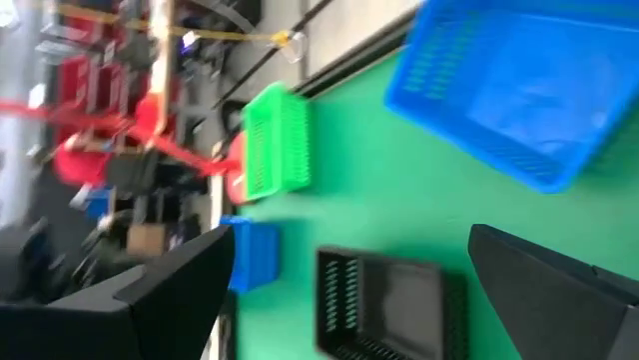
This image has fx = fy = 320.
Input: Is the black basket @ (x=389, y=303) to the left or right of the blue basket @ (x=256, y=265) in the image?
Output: right
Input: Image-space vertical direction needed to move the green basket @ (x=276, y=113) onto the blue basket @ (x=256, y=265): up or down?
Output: down
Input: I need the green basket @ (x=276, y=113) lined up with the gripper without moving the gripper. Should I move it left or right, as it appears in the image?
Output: right
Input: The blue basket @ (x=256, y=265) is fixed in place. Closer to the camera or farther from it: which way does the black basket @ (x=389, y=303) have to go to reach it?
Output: farther
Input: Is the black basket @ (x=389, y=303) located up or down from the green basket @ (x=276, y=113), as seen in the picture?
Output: down
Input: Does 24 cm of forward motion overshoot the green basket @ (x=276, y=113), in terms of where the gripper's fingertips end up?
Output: No
